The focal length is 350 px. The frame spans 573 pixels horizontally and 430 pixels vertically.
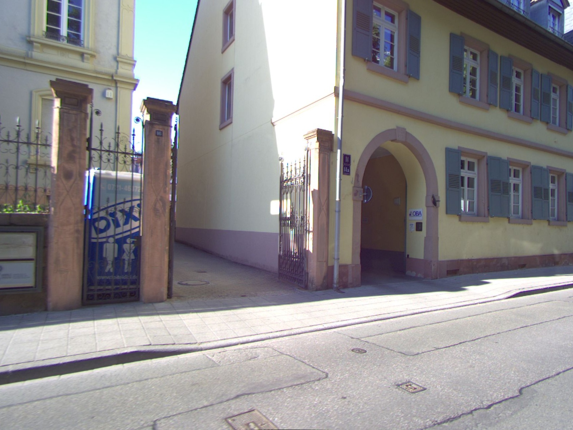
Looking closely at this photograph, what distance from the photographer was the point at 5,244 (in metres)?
5.19

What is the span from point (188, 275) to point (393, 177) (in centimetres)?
753

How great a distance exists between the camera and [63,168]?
18.2ft

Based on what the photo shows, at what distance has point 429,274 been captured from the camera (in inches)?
395

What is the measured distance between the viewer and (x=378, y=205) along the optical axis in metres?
12.9

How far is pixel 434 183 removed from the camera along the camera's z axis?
33.3ft

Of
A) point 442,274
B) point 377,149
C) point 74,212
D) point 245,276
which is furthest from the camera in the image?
point 377,149

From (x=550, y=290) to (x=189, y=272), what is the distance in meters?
9.00

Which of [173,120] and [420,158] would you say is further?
[420,158]

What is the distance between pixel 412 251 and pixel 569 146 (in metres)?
9.66

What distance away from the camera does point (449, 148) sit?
1055cm

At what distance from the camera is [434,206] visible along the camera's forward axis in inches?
400

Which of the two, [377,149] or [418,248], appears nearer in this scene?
[418,248]

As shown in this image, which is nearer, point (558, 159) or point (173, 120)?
point (173, 120)

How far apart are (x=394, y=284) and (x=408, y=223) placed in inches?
112

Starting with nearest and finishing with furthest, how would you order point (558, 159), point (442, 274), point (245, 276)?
point (245, 276) < point (442, 274) < point (558, 159)

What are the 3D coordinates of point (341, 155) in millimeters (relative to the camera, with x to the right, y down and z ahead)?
(1294, -1337, 8272)

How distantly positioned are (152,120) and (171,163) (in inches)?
30.8

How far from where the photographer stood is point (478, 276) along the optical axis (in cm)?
973

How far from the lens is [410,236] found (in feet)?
34.7

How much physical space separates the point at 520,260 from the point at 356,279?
773 cm

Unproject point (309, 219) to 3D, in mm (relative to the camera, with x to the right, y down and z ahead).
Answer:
(529, 89, 7983)

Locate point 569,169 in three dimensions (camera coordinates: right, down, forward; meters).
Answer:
(11.65, -1.81, 14.42)
